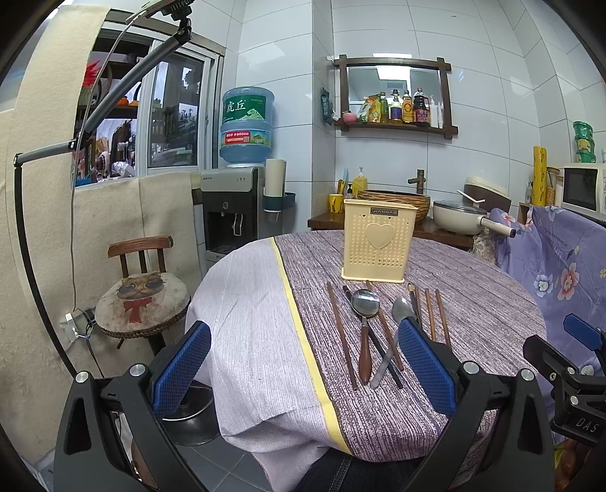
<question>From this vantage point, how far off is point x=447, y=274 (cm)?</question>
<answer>Relative to the camera, point x=447, y=274 sits at a depth of 47.5 centimetres.</answer>
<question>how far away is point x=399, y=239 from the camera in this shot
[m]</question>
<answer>Measured from the camera, point x=399, y=239 is 0.414 metres away.</answer>
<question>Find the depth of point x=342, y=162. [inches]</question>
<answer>In camera coordinates, point x=342, y=162 has a depth of 54.7 inches.</answer>
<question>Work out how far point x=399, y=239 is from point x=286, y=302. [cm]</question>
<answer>Point x=399, y=239 and point x=286, y=302 sit about 23.8 centimetres from each other.</answer>
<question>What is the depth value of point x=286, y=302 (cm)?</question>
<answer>Measured from the camera, point x=286, y=302 is 37.3 centimetres away.</answer>
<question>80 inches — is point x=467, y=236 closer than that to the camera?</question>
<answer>Yes</answer>
